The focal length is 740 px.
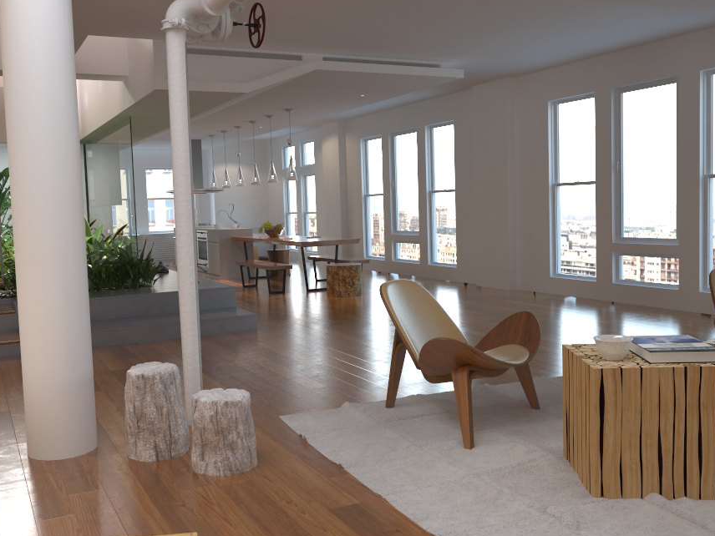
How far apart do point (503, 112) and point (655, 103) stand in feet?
7.13

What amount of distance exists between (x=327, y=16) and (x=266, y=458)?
390 centimetres

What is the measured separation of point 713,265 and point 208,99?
17.1ft

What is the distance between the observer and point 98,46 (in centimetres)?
740

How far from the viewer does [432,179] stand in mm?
11392

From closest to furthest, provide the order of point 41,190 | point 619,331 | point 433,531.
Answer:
point 433,531 → point 41,190 → point 619,331

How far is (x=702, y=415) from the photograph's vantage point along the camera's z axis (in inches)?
111

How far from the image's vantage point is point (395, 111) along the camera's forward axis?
39.4 feet

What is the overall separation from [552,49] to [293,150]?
8862 millimetres

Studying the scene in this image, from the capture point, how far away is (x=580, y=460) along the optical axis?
3.07 meters

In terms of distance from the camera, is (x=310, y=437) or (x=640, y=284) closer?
(x=310, y=437)

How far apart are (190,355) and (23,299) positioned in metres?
0.90

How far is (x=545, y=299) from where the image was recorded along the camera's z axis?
866cm

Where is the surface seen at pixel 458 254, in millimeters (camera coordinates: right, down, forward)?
(1456, -201, 10775)

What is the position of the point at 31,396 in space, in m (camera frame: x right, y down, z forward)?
(-1.55, 0.61, 3.49)

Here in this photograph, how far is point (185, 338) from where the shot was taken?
3.95m

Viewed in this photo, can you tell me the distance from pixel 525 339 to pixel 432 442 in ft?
2.74

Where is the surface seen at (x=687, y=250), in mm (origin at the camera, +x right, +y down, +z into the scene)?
(3251, -178, 7410)

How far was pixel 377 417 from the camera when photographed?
400cm

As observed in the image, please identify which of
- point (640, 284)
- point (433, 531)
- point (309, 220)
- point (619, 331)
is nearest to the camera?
point (433, 531)

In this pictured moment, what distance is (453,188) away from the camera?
10948 millimetres

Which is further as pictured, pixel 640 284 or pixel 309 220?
pixel 309 220

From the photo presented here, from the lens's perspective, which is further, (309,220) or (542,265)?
(309,220)
